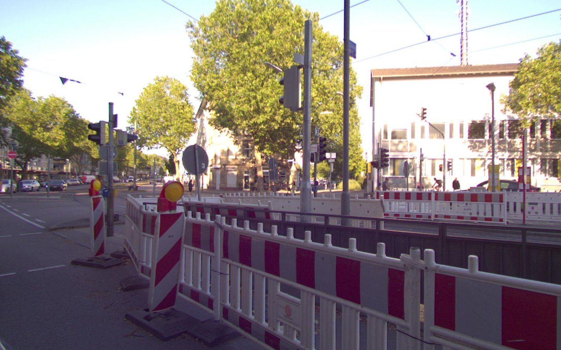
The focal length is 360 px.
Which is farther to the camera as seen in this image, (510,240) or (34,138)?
(34,138)

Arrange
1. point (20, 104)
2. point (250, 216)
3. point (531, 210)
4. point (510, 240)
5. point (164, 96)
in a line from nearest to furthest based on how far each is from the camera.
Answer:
point (250, 216)
point (510, 240)
point (531, 210)
point (164, 96)
point (20, 104)

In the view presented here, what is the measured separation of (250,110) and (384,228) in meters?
29.5

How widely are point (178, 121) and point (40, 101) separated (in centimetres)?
3114

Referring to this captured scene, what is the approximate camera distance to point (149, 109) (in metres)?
61.7

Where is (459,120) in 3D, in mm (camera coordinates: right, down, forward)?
(18128, -5356, 36035)

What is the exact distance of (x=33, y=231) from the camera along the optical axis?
35.6 ft

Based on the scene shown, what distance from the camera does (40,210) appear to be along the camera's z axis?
722 inches

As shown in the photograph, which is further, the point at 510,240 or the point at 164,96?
the point at 164,96

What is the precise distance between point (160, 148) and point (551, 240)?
6347 centimetres

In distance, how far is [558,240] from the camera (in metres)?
8.99

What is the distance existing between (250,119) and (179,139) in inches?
1133

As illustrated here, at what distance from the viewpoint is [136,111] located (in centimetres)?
6306

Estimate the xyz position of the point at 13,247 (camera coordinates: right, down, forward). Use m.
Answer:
(-5.83, 1.54, 8.22)

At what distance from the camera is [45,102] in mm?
70302

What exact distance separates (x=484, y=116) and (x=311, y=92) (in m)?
36.7

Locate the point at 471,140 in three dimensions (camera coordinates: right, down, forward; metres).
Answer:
(19.17, -3.42, 35.88)

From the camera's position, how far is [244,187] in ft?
177

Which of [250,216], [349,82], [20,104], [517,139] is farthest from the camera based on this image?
[20,104]

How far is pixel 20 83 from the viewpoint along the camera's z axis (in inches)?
1418

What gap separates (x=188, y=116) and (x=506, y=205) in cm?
5437

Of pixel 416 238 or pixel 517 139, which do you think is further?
pixel 517 139

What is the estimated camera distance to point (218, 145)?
54542 millimetres
